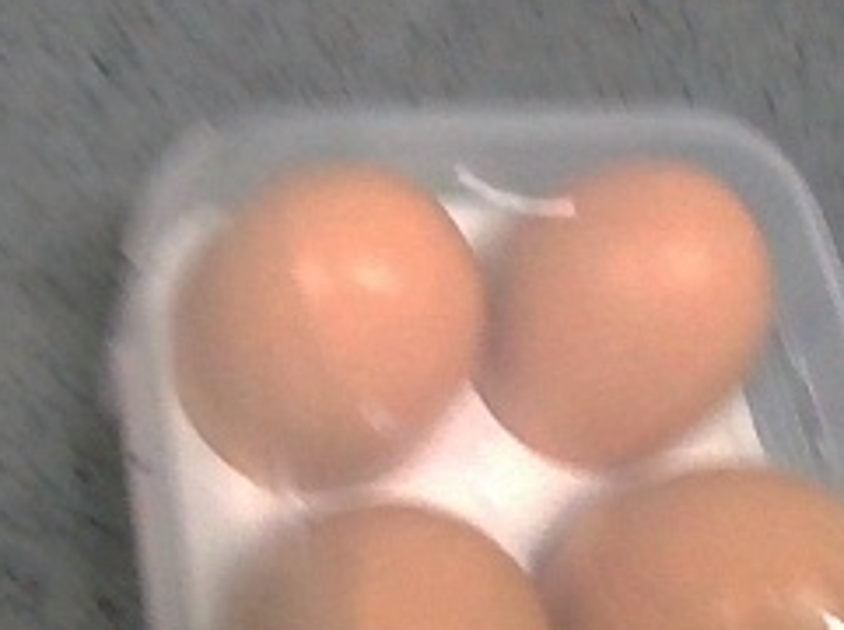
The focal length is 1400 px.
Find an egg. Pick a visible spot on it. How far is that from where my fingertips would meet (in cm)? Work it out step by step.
Where the fingertips would meet: at (403, 562), depth: about 10.2 cm
Egg: at (330, 327), depth: about 17.4 cm
Forward = object depth - fingertip depth = 17.4 - 10.2 = 7.2 cm
Right of the fingertips: about -0.2 cm
Down from the fingertips: about -1.6 cm
Distance = sqrt(forward^2 + right^2 + down^2) = sqrt(7.2^2 + (-0.2)^2 + (-1.6)^2) = 7.4 cm
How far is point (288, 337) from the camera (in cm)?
17.4
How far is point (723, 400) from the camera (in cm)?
19.2
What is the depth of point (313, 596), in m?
0.161
